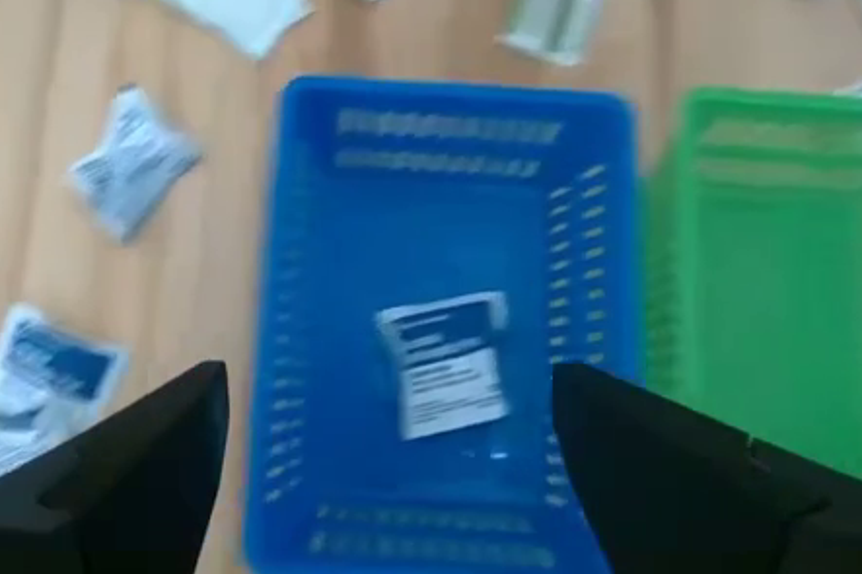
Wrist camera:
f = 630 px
> Looking at the fingertips, which is closer: the green tray at (798, 222) or the white packet at (125, 178)?
Options: the green tray | the white packet
the white packet
> Can you tell which is nearer the fingertips, the alcohol pad packet at (440, 335) or the blue tray at (454, 183)?
Options: the blue tray | the alcohol pad packet
the alcohol pad packet
